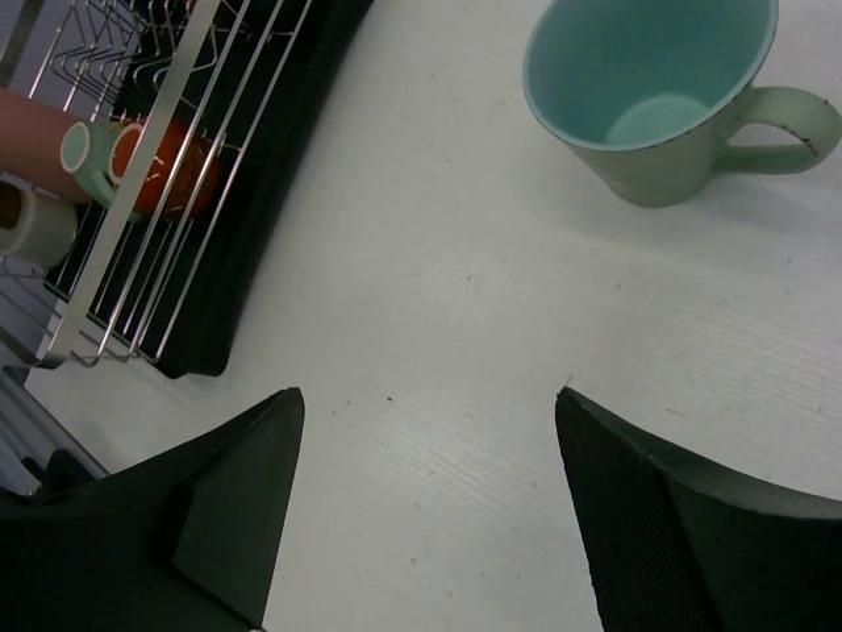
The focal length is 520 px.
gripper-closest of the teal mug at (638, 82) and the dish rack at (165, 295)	the teal mug
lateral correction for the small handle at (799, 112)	right
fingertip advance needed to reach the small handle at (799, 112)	0.11 meters
